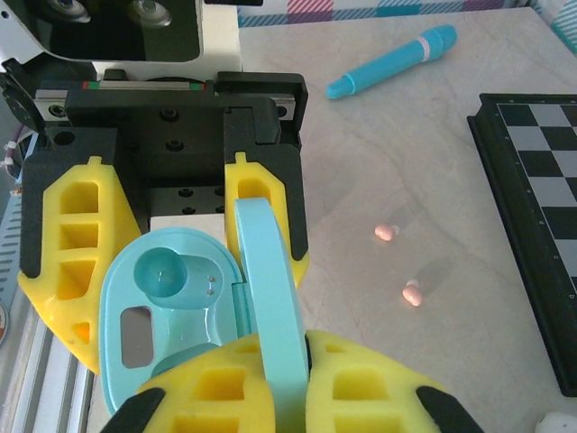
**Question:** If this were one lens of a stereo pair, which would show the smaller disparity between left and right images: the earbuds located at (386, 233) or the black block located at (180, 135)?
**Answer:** the earbuds

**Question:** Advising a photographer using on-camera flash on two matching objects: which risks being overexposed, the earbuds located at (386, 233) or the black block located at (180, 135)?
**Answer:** the black block

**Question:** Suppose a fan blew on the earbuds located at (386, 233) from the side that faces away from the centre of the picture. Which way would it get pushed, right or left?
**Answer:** left

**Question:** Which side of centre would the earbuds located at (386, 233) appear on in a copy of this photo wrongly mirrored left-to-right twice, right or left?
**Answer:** right

